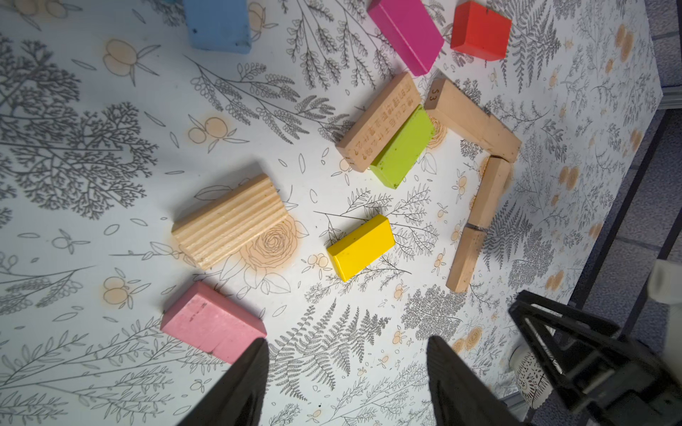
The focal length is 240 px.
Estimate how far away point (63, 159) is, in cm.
11.3
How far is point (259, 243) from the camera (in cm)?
17.0
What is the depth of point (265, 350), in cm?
9.1
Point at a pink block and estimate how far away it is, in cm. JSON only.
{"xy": [212, 321], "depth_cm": 15.2}
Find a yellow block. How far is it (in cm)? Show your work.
Location: (360, 247)
Edge pixels: (334, 267), (390, 228)
Apparent span = sqrt((390 - 334)**2 + (267 - 228)**2) = 68 px
Physical span ~ 5.8 cm
Distance from the camera = focal length * physical span / apparent span = 240 * 5.8 / 68 = 20.5 cm
